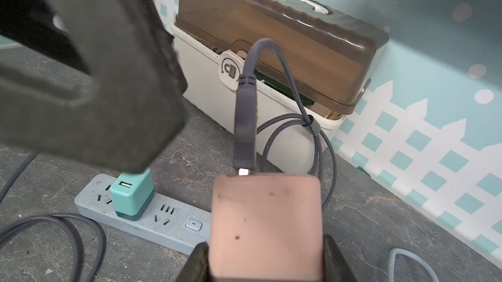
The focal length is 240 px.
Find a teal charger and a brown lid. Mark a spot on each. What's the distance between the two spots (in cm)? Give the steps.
Teal charger: at (130, 194), depth ~ 24.4 cm
Brown lid: at (273, 30), depth ~ 31.2 cm
Gap across the image ~ 23.6 cm
Depth gap = 31.2 - 24.4 = 6.8 cm
Straight-line distance = sqrt(gap across the image**2 + depth gap**2) = sqrt(23.6**2 + 6.8**2) = 24.6 cm
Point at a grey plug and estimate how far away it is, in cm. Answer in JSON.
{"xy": [245, 125], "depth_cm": 9.8}
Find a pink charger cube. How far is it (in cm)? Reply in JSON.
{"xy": [266, 244], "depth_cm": 8.3}
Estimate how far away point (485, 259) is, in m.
0.386
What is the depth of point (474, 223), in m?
0.423
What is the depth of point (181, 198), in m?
0.334
